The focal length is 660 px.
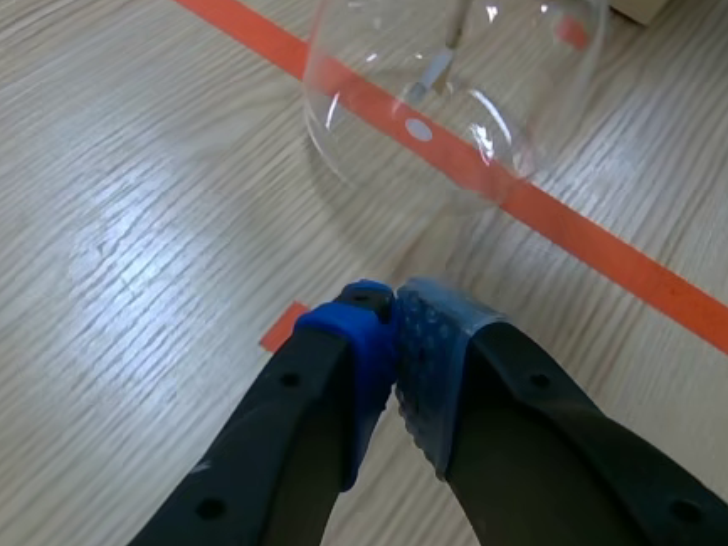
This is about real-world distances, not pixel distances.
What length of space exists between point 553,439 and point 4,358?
0.163 metres

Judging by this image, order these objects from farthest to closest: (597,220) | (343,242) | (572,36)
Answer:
(597,220) → (343,242) → (572,36)

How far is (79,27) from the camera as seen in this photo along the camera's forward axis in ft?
0.857

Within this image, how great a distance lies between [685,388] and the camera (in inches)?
8.75

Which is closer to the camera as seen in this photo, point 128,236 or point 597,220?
point 128,236

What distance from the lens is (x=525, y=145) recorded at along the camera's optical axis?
259mm

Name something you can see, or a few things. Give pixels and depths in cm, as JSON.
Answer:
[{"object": "flask", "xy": [456, 54], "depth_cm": 19.1}]

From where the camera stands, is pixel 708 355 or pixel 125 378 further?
pixel 708 355

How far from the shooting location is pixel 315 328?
0.109 metres

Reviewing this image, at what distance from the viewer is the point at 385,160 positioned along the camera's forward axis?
228 millimetres

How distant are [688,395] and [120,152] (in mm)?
212

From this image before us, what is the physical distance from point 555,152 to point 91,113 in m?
0.181

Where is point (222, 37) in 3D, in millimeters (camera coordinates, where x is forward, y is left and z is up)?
(273, 59, 98)

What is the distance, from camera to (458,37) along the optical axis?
7.40 inches

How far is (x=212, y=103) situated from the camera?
0.828ft

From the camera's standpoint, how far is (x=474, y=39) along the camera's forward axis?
0.623 ft

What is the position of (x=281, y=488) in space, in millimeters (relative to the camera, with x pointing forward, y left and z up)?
(72, 9, -24)

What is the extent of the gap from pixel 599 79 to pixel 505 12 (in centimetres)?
13.6
